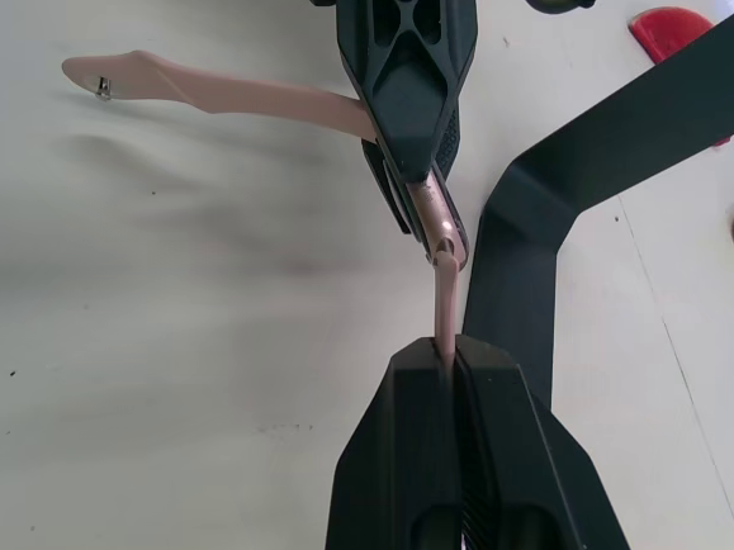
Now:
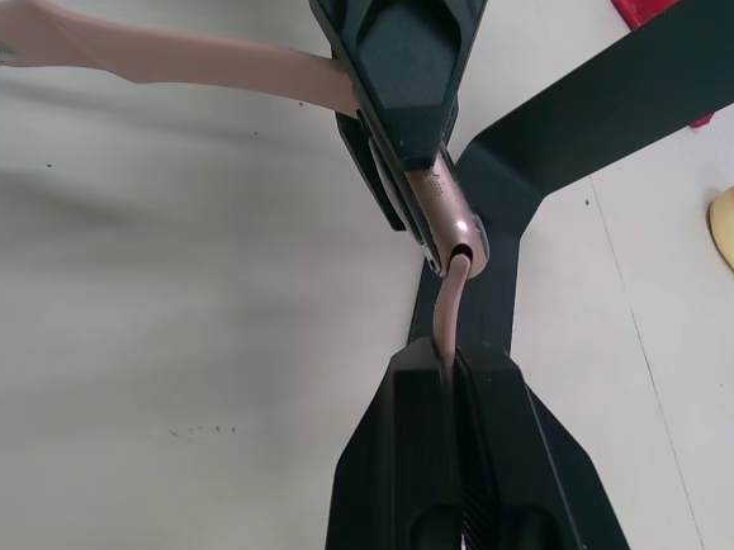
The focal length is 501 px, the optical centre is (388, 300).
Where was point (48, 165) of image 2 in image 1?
[152, 192]
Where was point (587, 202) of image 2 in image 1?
[617, 218]
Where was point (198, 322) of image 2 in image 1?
[279, 330]
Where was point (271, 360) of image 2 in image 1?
[343, 365]
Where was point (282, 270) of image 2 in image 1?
[348, 284]
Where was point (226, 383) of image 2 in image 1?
[305, 386]
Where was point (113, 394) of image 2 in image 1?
[211, 394]
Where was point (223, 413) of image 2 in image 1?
[304, 413]
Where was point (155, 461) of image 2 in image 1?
[248, 455]
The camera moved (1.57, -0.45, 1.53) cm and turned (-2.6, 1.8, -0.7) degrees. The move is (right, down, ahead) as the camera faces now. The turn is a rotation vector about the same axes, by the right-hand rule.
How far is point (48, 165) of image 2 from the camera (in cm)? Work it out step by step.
Same point in image 1: (152, 192)
Lens distortion: small
With the camera's turn undone = (152, 192) rotated by (2.6, -1.8, 0.7) degrees = (131, 163)
Shift in x = 131 - 48 = 83 px
Pixels from centre = 131 - 388 = -257 px
Depth = (focal length · move right - pixels from centre · move ahead) / shift = (501 · 1.57 - (-257) · 1.53) / 83 = (786.57 - (-393.21)) / 83 = 1179.78 / 83 = 14.2 cm
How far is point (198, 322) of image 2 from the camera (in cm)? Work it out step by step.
Same point in image 1: (279, 330)
Lens distortion: small
With the camera's turn undone = (279, 330) rotated by (2.6, -1.8, 0.7) degrees = (262, 306)
Shift in x = 262 - 198 = 64 px
Pixels from centre = 262 - 388 = -126 px
Depth = (focal length · move right - pixels from centre · move ahead) / shift = (501 · 1.57 - (-126) · 1.53) / 64 = (786.57 - (-192.78)) / 64 = 979.35 / 64 = 15.3 cm
